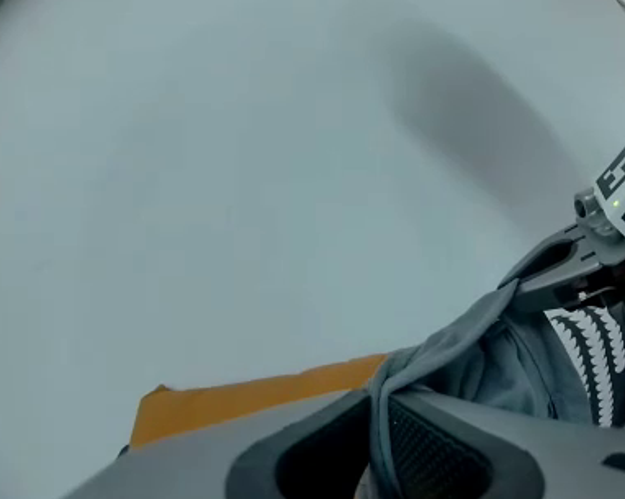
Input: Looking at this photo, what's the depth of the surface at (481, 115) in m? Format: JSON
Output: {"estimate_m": 0.370}
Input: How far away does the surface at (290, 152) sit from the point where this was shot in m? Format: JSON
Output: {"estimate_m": 0.377}
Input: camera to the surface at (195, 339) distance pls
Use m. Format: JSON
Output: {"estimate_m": 0.372}
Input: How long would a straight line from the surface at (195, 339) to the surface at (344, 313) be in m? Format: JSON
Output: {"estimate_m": 0.237}
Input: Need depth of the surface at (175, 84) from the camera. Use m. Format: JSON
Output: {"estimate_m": 0.397}
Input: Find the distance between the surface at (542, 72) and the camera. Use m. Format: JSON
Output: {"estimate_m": 0.375}
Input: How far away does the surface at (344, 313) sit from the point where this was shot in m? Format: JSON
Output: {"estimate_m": 0.364}
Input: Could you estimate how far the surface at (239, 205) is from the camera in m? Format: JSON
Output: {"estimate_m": 0.375}
